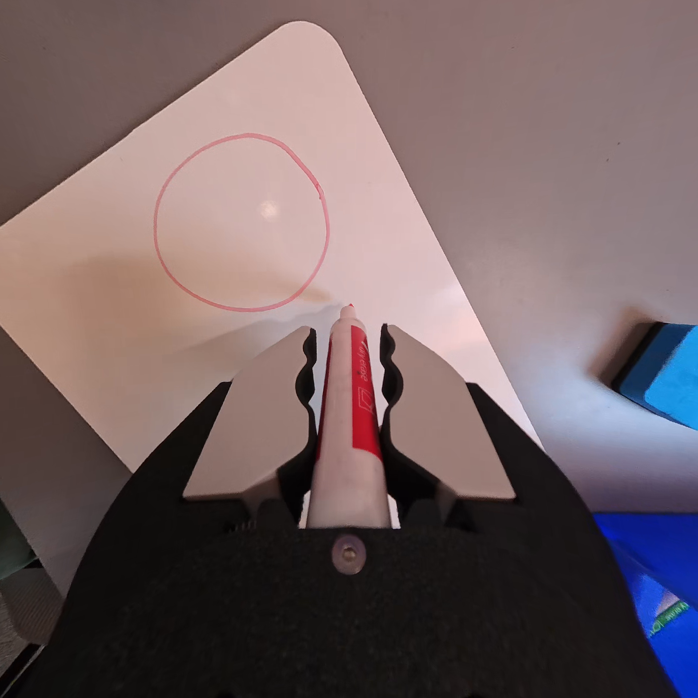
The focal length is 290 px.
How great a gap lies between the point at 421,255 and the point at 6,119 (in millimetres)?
220

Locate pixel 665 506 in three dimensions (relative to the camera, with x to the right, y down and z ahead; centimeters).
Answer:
(22.5, 11.2, 20.8)

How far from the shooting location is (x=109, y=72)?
0.468 ft

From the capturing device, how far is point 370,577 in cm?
4.7

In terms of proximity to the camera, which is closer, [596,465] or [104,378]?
[104,378]

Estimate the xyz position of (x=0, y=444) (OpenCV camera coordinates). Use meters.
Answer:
(-0.210, 0.058, 0.177)

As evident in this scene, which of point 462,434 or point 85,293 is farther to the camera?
point 85,293

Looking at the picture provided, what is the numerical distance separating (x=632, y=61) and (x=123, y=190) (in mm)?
272

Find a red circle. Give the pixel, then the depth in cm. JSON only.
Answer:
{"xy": [241, 223], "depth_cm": 15.8}

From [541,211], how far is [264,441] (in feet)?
0.616

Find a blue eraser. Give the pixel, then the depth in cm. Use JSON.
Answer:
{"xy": [668, 381], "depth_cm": 16.7}

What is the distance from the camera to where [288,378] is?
3.73 inches

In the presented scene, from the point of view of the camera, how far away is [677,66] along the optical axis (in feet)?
0.503

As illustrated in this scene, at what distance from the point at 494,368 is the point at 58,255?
254mm

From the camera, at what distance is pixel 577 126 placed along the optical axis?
157 mm

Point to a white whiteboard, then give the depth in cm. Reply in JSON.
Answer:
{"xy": [94, 287], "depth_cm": 16.1}

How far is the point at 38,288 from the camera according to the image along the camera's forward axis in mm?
160

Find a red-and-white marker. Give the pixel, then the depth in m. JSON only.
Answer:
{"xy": [349, 408], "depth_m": 0.081}

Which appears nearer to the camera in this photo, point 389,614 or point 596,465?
point 389,614

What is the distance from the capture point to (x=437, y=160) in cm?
15.7

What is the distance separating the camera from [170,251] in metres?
0.159
